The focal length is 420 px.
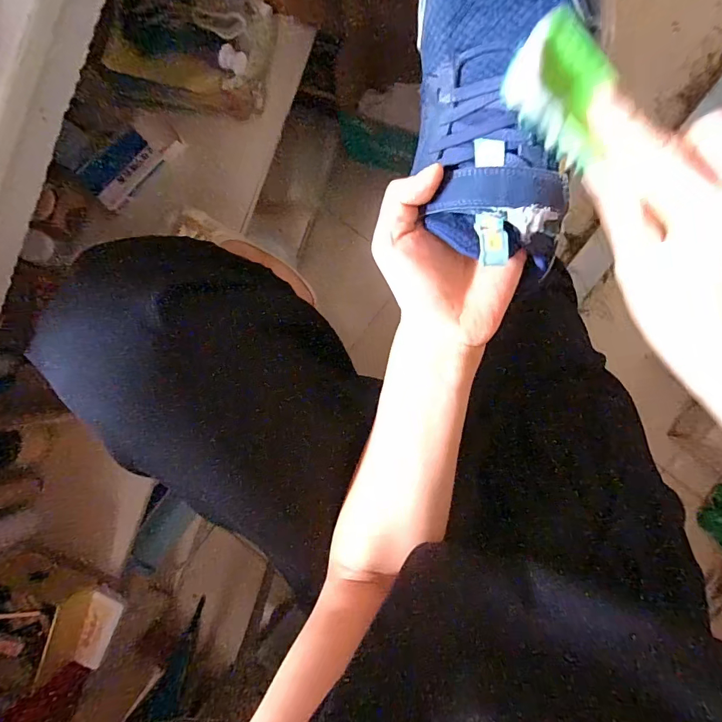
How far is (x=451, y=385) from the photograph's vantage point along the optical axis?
10.66 inches

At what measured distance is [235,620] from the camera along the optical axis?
1.15 metres

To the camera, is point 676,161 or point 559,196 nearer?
point 676,161

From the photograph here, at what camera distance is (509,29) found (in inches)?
8.15

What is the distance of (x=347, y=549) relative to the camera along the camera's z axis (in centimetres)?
31.5

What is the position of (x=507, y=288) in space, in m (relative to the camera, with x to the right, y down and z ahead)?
(0.090, -0.044, 0.258)

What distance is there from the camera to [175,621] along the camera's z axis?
1.03m

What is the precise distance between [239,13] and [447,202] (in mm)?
594

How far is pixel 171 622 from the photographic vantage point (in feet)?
3.36

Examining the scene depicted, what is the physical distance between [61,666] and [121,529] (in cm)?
17.8

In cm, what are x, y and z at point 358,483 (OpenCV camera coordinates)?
(-0.2, 9.2, 31.8)

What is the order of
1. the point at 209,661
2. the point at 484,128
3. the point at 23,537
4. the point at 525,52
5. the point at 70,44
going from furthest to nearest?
the point at 209,661 → the point at 23,537 → the point at 70,44 → the point at 484,128 → the point at 525,52

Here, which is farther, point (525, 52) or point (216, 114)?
point (216, 114)

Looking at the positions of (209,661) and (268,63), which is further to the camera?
(209,661)

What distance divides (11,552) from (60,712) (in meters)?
0.24

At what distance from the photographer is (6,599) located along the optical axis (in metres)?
0.56

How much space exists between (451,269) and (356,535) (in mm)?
201

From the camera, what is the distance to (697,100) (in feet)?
3.40

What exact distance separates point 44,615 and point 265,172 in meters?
0.71

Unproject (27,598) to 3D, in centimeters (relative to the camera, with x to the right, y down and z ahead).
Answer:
(-46.1, 32.8, 58.2)

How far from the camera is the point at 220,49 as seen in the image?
609 mm

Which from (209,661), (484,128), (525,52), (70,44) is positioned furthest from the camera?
(209,661)

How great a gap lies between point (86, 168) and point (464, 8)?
0.62 metres
